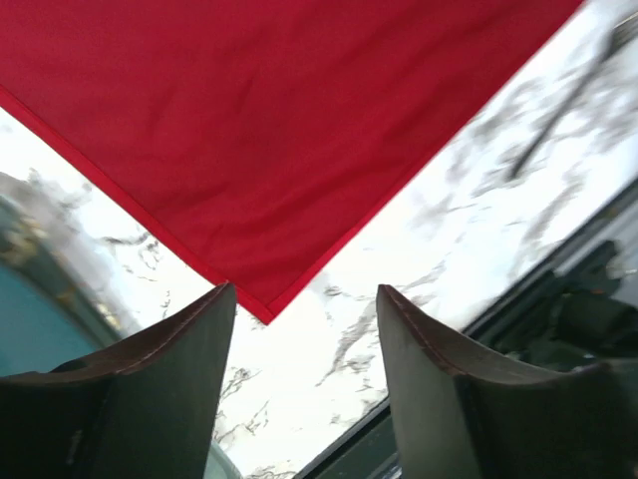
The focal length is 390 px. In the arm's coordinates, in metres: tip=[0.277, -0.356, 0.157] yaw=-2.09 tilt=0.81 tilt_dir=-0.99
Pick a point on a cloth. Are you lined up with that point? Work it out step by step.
Cloth: pixel (251, 127)
Spot straight below the gripper: (232, 244)
Error right in the picture ~ 0.015 m
Error up in the picture ~ 0.075 m
Picture right, in the arm's axes = (cos(yaw), sin(yaw)) = (cos(-2.09), sin(-2.09)) = (-0.496, -0.868)
Picture up, in the arm's axes = (-sin(yaw), cos(yaw)) = (0.868, -0.496)
Move = error right * picture right + error up * picture up = 0.015 * (-0.496, -0.868) + 0.075 * (0.868, -0.496) = (0.058, -0.050) m
Goal = tip + move = (0.277, -0.356) + (0.058, -0.050) = (0.335, -0.406) m
Length of the move = sqrt(0.058**2 + (-0.050)**2) = 0.077 m
Lined up (within 0.02 m)? 0.077 >= 0.02, so no
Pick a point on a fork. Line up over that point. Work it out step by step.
Fork: pixel (621, 29)
Spot straight below the gripper: (232, 244)
Error right in the picture ~ 0.376 m
Error up in the picture ~ 0.182 m
Picture right, in the arm's axes = (cos(yaw), sin(yaw)) = (cos(-2.09), sin(-2.09)) = (-0.496, -0.868)
Picture up, in the arm's axes = (-sin(yaw), cos(yaw)) = (0.868, -0.496)
Move = error right * picture right + error up * picture up = 0.376 * (-0.496, -0.868) + 0.182 * (0.868, -0.496) = (-0.029, -0.417) m
Goal = tip + move = (0.277, -0.356) + (-0.029, -0.417) = (0.248, -0.773) m
Length of the move = sqrt((-0.029)**2 + (-0.417)**2) = 0.418 m
Already lined up (within 0.02 m)? 0.418 >= 0.02, so no
